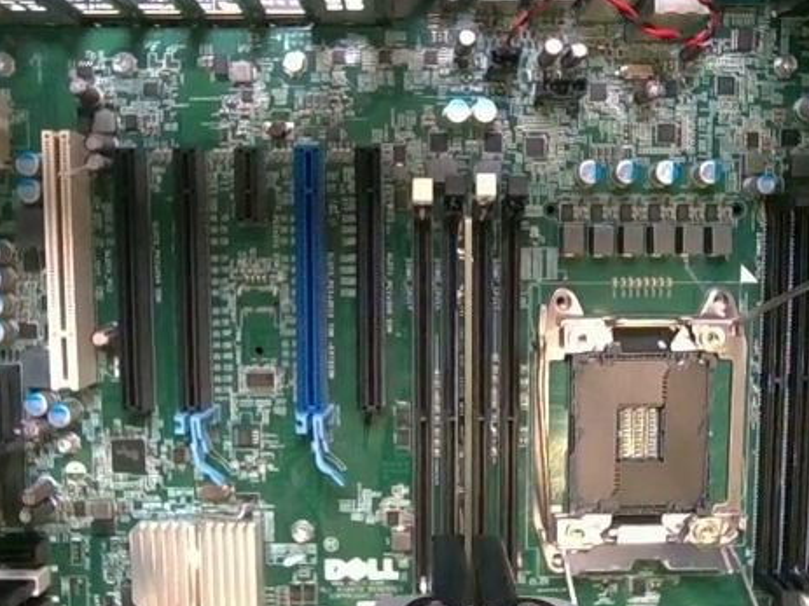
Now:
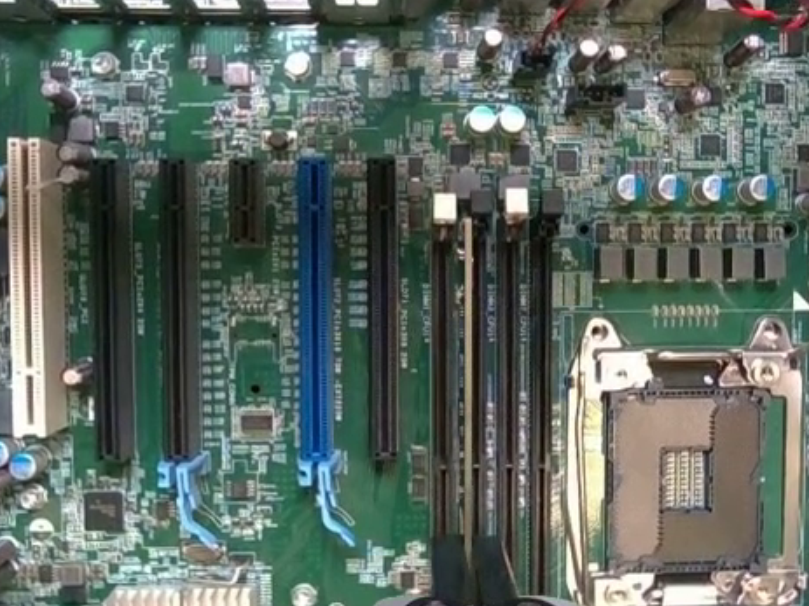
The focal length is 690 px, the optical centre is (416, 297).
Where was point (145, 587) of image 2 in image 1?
[165, 521]
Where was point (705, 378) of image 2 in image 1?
[658, 342]
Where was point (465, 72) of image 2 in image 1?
[444, 68]
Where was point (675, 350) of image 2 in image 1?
[631, 317]
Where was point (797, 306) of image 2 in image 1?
[744, 279]
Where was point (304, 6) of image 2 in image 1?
[299, 10]
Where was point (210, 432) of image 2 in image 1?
[220, 387]
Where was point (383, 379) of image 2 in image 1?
[370, 342]
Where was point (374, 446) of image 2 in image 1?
[362, 400]
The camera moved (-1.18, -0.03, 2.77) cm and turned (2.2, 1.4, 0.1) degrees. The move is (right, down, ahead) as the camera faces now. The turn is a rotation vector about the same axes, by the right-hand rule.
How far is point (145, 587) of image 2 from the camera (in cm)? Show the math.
In image 1: (165, 521)
Lens distortion: small
Corrected for the turn = (165, 521) rotated by (-2.2, -1.4, -0.1) degrees = (143, 553)
Parallax in y = 553 − 587 = -34 px
Pixels from centre = 553 − 297 = 256 px
Depth = (focal length × move down − pixels from centre × move ahead) / parallax = (690 × (-0.03) − 256 × 2.77) / (-34) = (-20.7 − 709.12) / (-34) = -729.82 / (-34) = 21.5 cm
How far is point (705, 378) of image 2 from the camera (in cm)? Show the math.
In image 1: (658, 342)
Lens distortion: small
Corrected for the turn = (658, 342) rotated by (-2.2, -1.4, -0.1) degrees = (640, 368)
Parallax in x = 640 − 705 = -65 px
Pixels from centre = 640 − 416 = 224 px
Depth = (focal length × move right − pixels from centre × move ahead) / parallax = (690 × (-1.18) − 224 × 2.77) / (-65) = (-814.2 − 620.48) / (-65) = -1434.68 / (-65) = 22.1 cm
